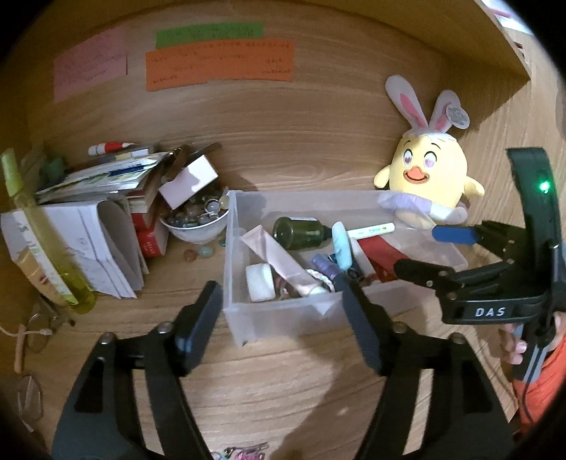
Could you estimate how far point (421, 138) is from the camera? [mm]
Approximately 282 millimetres.

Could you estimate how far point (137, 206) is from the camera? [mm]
Approximately 206 millimetres.

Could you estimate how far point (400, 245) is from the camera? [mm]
Approximately 307 millimetres.

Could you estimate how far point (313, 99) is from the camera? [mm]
Approximately 288 millimetres.

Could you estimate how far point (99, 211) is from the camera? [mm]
Approximately 145 millimetres.

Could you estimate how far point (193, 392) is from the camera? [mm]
Approximately 144 millimetres.

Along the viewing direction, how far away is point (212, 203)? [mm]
Approximately 269 millimetres.

